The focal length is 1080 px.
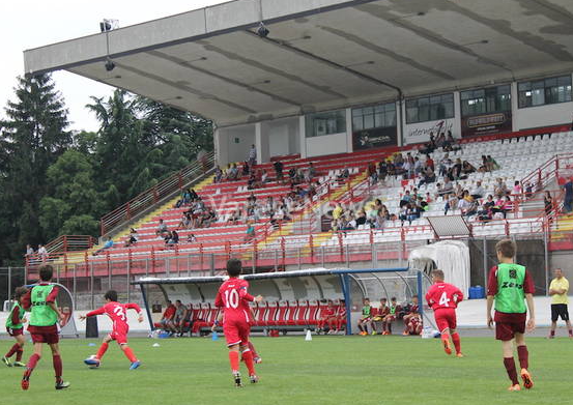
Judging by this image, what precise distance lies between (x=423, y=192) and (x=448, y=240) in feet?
30.6

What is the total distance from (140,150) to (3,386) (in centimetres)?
6117

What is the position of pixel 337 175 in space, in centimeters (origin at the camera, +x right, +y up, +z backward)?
(250, 133, -5315)

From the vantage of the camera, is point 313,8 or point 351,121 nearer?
point 313,8

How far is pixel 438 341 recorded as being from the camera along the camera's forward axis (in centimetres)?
2554

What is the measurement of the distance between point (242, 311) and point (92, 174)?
59816 mm

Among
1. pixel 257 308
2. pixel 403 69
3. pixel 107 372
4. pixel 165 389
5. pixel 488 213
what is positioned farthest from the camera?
pixel 403 69

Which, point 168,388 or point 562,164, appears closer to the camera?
point 168,388

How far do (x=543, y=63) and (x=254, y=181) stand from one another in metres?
16.5

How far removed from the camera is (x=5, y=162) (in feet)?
259

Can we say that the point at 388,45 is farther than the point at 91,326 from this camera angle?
Yes

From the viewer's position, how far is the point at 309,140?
58234 mm

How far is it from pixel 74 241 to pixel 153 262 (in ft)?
69.2

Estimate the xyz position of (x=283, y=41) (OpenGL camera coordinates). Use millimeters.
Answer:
(-131, 6777, -45643)

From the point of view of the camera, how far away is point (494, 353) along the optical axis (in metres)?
19.4

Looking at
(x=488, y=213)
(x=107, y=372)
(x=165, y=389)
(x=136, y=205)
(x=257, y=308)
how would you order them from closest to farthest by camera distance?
(x=165, y=389), (x=107, y=372), (x=257, y=308), (x=488, y=213), (x=136, y=205)

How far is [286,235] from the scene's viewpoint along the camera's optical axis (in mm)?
46743

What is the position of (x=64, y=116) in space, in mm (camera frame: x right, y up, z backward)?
(-16288, 6317, -79571)

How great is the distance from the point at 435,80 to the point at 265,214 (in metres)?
10.5

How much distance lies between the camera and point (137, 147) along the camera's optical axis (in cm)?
7569

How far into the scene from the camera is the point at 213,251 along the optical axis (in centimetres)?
4520

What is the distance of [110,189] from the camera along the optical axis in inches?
2832

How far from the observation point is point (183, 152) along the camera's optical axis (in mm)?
78973
